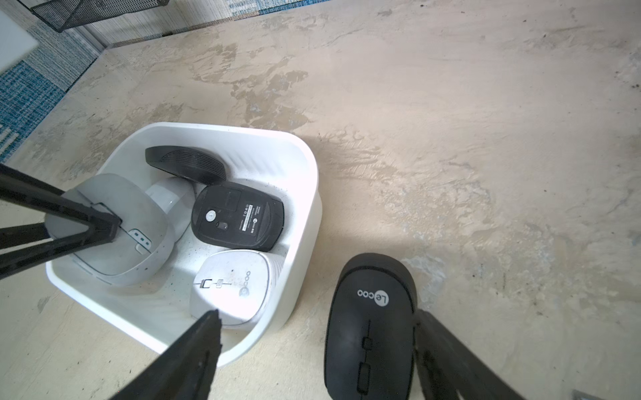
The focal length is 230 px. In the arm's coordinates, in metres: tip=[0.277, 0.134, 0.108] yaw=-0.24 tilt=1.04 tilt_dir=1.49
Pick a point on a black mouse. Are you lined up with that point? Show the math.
Black mouse: pixel (370, 324)
Spot straight below the gripper: (343, 334)
Error right in the picture ≈ 0.019 m
Error up in the picture ≈ 0.005 m
Picture right, in the arm's axes = (cos(yaw), sin(yaw)) = (cos(-0.24), sin(-0.24)) = (0.971, -0.238)
Picture up, in the arm's axes = (-sin(yaw), cos(yaw)) = (0.238, 0.971)
Move = error right * picture right + error up * picture up = 0.019 * (0.971, -0.238) + 0.005 * (0.238, 0.971) = (0.020, 0.000) m
Goal = tip + move = (0.277, 0.134) + (0.020, 0.000) = (0.297, 0.134) m
Length of the move = sqrt(0.020^2 + 0.000^2) = 0.02000 m
Lined up (within 0.02 m)? 0.02000 >= 0.02, so no
